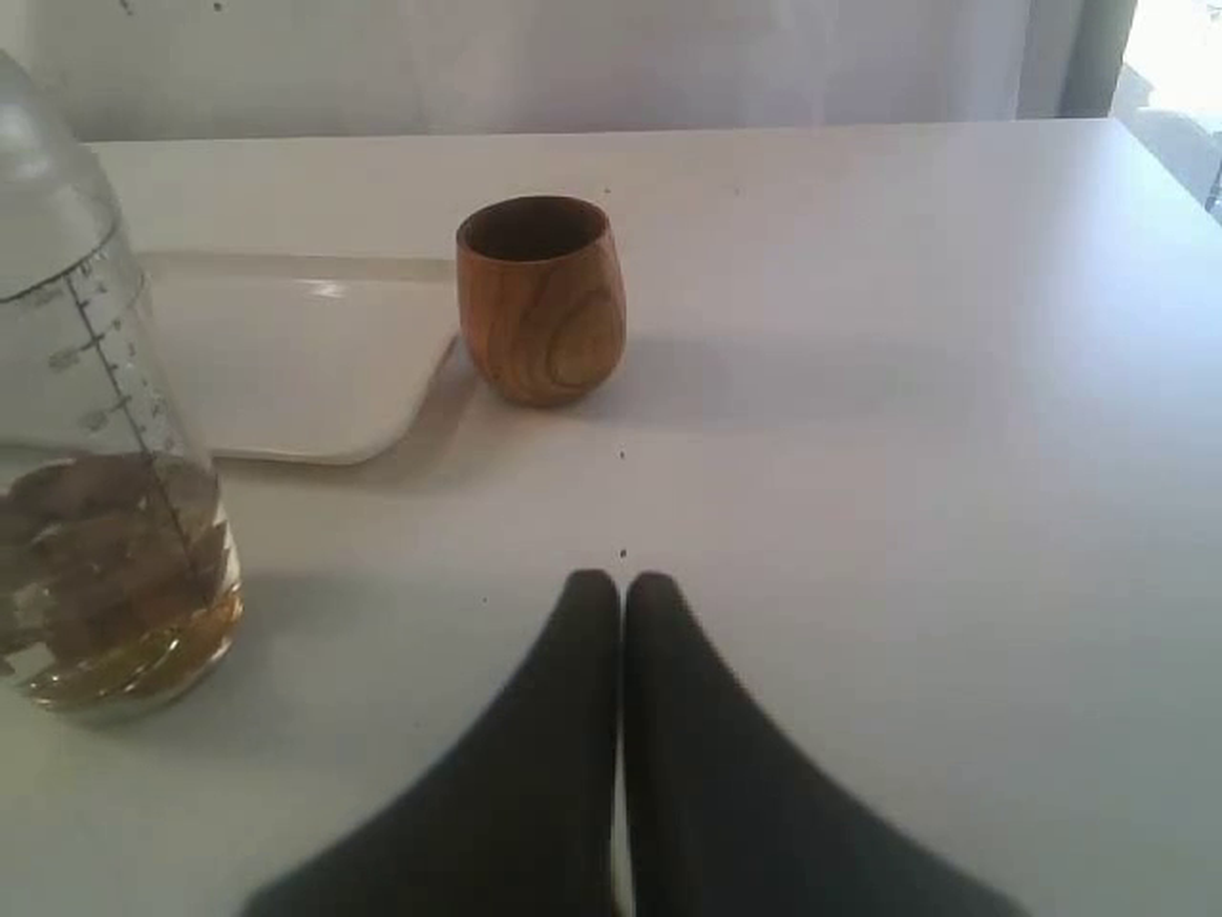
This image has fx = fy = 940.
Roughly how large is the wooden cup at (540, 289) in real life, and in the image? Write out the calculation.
Actual span ≈ 10.0 cm
Edge pixels: (529, 198), (555, 406)
Span in the image = √((555 - 529)² + (406 - 198)²) = 210 px
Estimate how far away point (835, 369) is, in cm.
44.6
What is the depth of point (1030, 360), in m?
0.444
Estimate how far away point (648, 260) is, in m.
0.554
